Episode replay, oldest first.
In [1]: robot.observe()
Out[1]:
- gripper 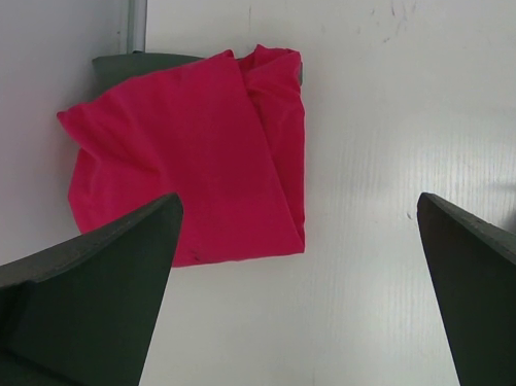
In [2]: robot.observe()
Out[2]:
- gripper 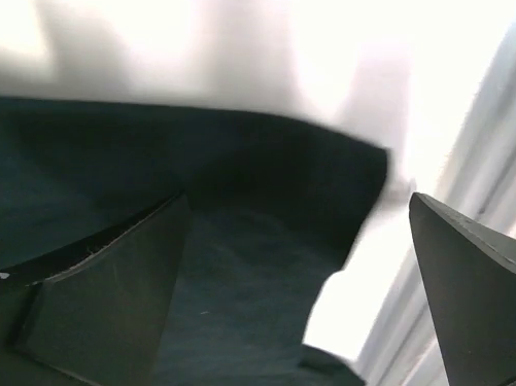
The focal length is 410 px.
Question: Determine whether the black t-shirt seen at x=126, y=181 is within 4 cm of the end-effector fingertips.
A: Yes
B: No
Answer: B

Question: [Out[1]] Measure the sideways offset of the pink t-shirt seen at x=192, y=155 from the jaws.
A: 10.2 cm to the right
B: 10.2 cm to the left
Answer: B

